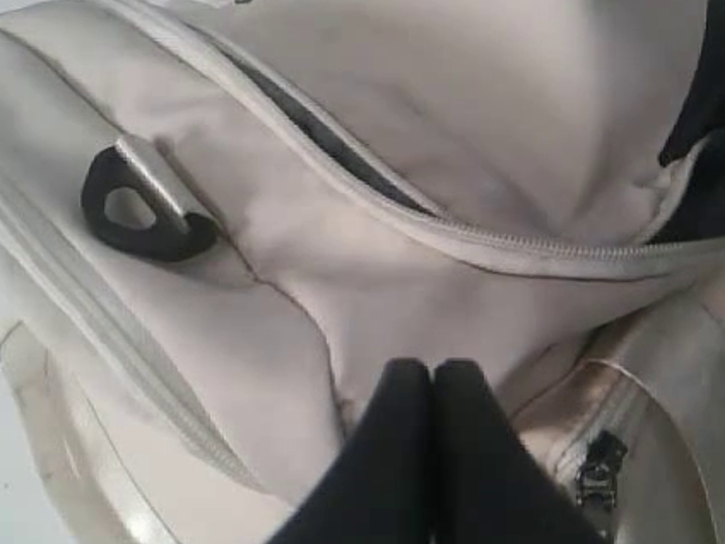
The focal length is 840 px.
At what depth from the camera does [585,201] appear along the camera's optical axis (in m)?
0.233

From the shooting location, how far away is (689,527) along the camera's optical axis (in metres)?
0.231

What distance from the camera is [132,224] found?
0.240m

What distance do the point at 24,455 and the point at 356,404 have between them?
0.271 metres

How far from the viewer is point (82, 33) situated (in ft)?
0.920

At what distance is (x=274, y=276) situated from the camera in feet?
0.734

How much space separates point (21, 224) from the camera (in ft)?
0.785

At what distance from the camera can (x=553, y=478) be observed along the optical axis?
19.9cm

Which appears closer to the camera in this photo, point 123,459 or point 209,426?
point 209,426

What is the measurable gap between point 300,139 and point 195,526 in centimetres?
17.9

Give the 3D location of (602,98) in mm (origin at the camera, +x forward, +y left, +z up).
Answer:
(238, -70, 50)

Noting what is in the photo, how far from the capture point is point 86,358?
22.9 cm

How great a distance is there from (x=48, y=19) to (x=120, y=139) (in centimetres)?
7.0

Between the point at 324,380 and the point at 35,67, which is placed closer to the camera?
the point at 324,380

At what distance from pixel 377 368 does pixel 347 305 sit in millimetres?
19

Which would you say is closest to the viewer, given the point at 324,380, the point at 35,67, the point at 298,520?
the point at 298,520

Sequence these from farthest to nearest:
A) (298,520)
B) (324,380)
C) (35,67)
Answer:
(35,67)
(324,380)
(298,520)

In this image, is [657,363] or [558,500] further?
[657,363]

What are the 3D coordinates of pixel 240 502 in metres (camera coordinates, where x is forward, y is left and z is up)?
(0.323, 0.044, -0.084)

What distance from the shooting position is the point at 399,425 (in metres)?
0.096

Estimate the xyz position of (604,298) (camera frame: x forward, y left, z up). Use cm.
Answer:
(21.1, -6.1, -0.7)

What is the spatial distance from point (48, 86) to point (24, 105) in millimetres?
10

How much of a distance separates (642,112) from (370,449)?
0.602 feet
